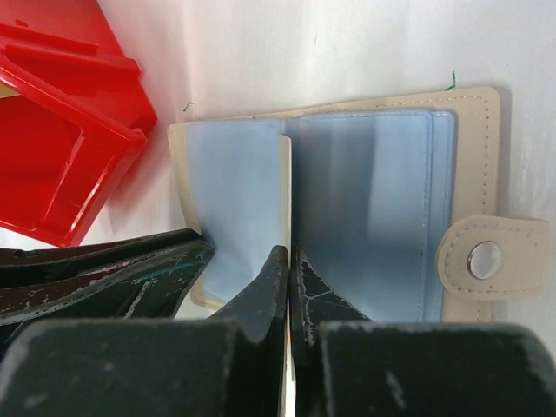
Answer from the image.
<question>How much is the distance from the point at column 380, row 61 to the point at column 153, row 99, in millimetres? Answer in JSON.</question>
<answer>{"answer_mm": 144}</answer>
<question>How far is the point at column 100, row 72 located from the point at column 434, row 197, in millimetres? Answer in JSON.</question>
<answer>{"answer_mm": 185}</answer>
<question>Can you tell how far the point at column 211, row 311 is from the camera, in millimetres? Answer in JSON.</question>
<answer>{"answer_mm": 218}</answer>
